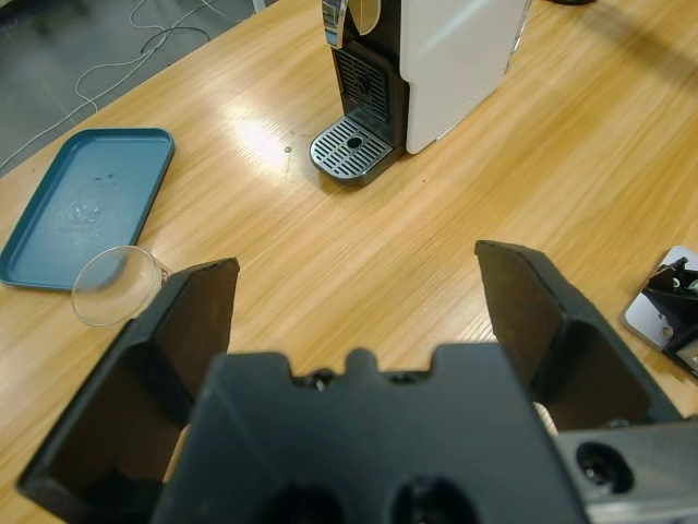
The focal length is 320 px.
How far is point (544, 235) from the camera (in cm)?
34.4
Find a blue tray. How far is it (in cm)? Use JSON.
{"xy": [88, 207], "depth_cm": 40.6}
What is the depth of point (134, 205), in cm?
40.1
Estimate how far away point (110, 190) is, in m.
0.41
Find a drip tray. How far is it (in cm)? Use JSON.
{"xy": [345, 150], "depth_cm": 38.2}
